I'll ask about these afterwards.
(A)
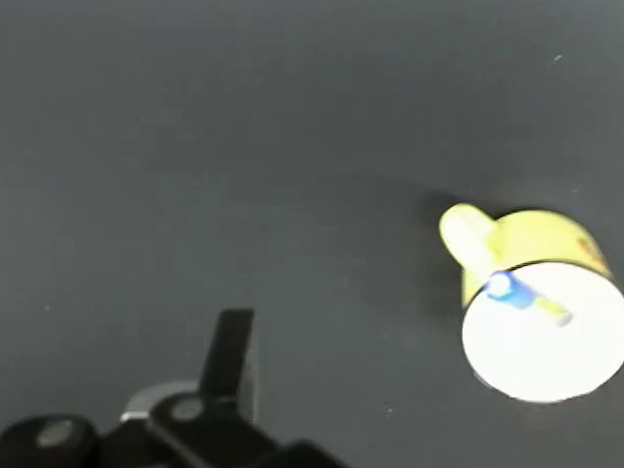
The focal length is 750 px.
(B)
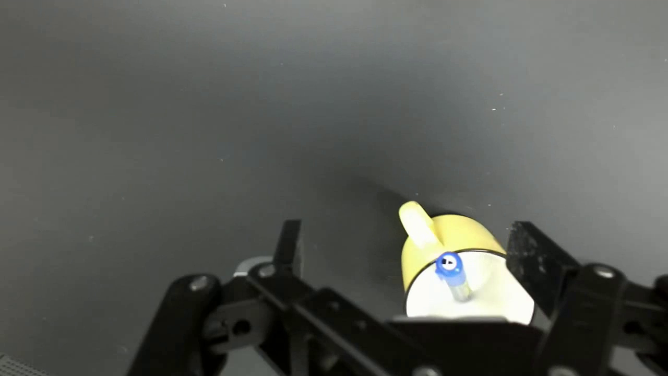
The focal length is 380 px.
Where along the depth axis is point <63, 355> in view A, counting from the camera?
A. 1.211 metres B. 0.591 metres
B.

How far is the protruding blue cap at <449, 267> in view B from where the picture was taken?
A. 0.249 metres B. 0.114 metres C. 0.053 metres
A.

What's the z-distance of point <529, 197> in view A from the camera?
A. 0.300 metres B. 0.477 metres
B.

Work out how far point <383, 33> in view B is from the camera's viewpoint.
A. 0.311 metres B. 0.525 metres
A.

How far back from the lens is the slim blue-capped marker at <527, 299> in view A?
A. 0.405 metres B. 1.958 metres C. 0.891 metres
A.

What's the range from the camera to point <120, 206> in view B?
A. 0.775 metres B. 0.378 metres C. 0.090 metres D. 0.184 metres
B.

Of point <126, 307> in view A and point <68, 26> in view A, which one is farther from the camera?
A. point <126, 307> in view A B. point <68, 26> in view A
A.

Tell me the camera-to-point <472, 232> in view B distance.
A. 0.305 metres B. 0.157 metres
A.

